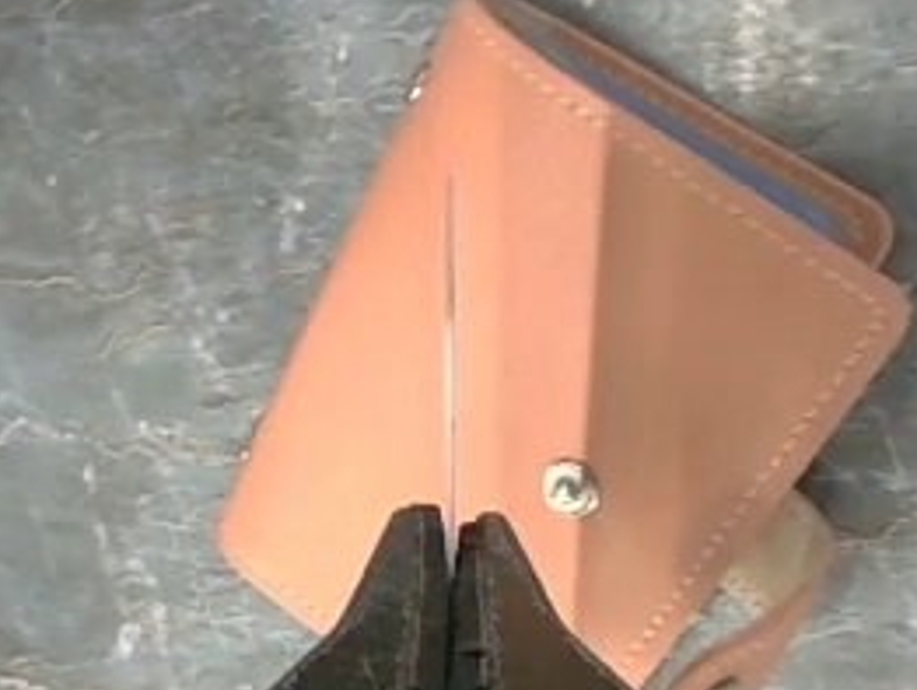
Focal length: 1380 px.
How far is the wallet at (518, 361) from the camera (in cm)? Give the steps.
Actual size ≈ 7.9 cm
Opposite edges: (331, 274), (800, 494)
Size in pixels = √((800 − 331)² + (494 − 274)²) = 518 px
Distance from the camera = focal length × actual size / size in pixels = 1380 × 7.9 / 518 = 21.0 cm
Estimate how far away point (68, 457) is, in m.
0.282
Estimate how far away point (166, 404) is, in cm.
26.4
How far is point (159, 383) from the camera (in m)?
0.264
